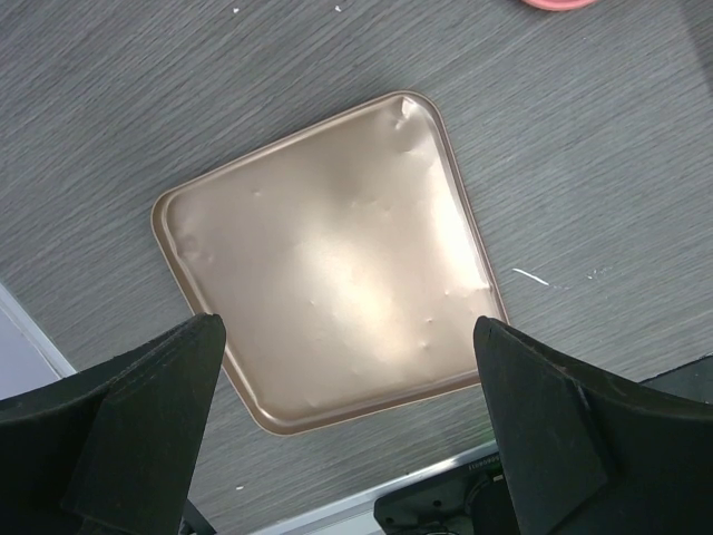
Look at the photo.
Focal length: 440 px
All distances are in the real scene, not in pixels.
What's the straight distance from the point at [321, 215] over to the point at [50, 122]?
About 17.6cm.
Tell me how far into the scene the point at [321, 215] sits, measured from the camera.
About 26.6cm.
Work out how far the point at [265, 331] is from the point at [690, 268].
About 26.4cm.
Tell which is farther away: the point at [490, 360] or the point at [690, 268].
The point at [690, 268].
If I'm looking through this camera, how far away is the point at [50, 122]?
About 26.5cm.
